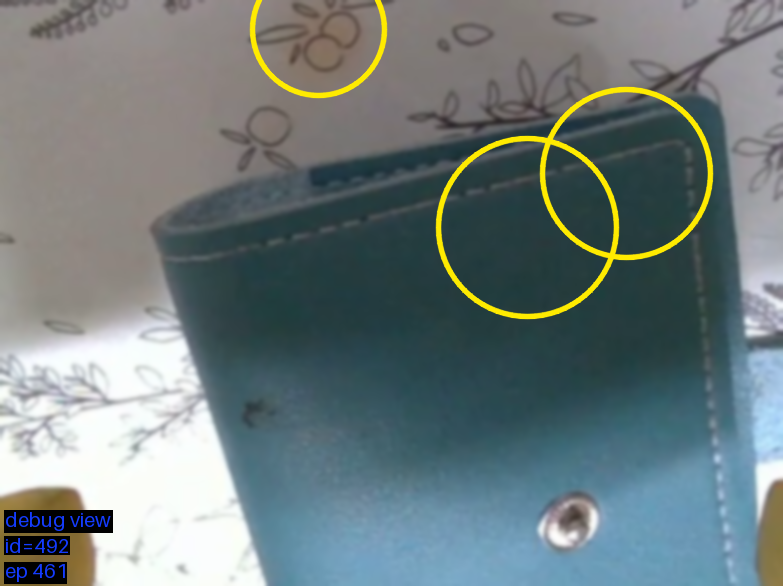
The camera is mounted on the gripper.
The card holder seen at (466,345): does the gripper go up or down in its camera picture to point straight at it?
up
